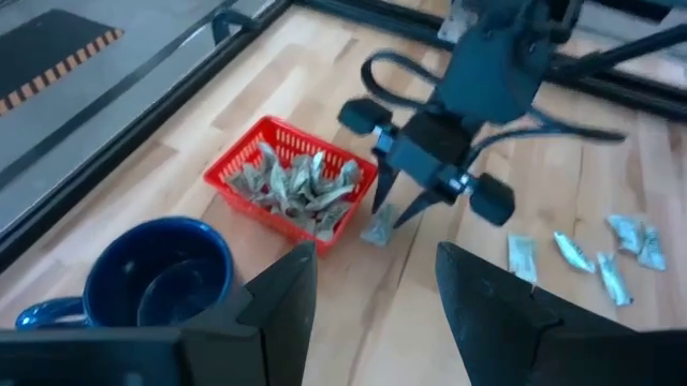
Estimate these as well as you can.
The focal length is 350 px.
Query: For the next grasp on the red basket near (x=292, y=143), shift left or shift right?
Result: left
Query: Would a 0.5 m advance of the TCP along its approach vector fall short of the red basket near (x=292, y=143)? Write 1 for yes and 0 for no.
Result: 0
